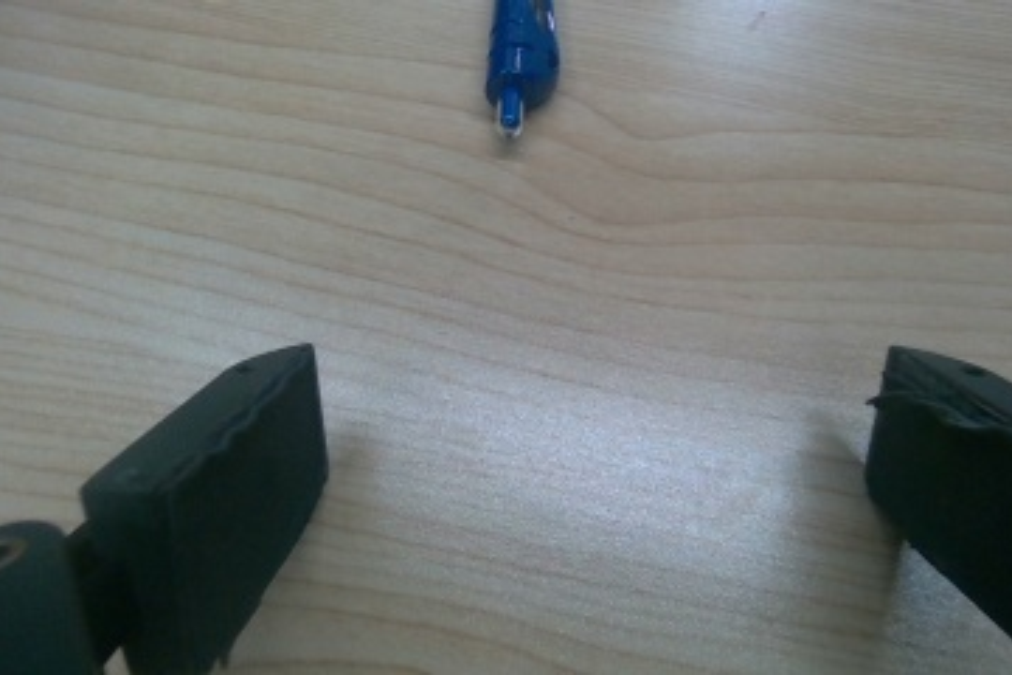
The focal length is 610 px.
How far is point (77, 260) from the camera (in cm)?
12.0
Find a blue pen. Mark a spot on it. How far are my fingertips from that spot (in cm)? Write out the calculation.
Where the fingertips would meet: pixel (589, 372), depth ≈ 11.2 cm
Blue pen: pixel (524, 52), depth ≈ 13.3 cm
Forward = object depth − fingertip depth = 13.3 − 11.2 = 2.1 cm
Right of the fingertips ≈ -1.3 cm
Down from the fingertips ≈ -6.9 cm
Straight-line distance = √(forward² + right² + down²) = √(2.1² + (-1.3)² + (-6.9)²) = 7.3 cm
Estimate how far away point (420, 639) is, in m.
0.089
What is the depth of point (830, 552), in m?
0.095
